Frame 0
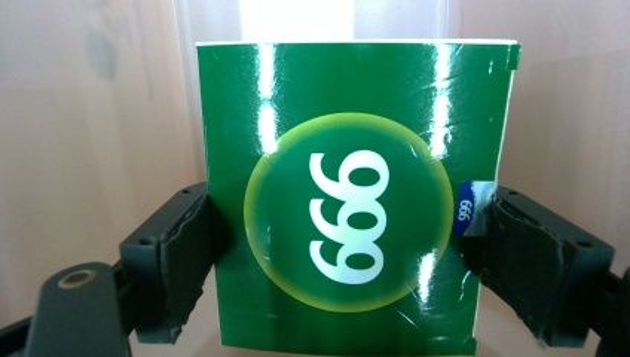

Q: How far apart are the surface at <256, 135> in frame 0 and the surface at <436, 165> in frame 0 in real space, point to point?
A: ~4.1cm
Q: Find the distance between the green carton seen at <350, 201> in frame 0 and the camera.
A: ~7.4cm
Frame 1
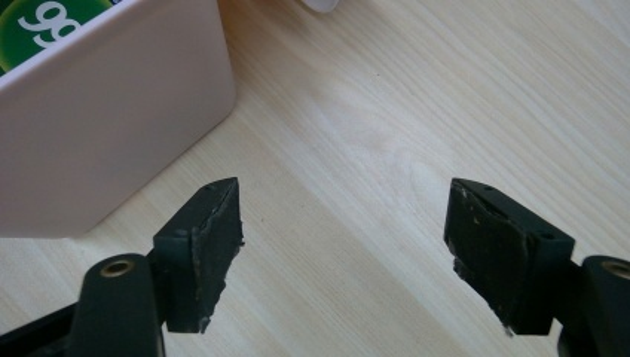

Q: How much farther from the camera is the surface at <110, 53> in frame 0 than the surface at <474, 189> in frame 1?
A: 8.9cm
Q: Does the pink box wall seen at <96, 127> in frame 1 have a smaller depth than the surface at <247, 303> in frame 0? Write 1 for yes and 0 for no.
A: 0
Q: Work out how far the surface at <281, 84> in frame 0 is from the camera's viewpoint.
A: ~6.9cm
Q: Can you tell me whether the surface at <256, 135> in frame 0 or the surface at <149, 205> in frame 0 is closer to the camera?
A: the surface at <256, 135> in frame 0
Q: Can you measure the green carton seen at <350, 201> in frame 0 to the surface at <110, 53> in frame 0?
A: ~17.5cm
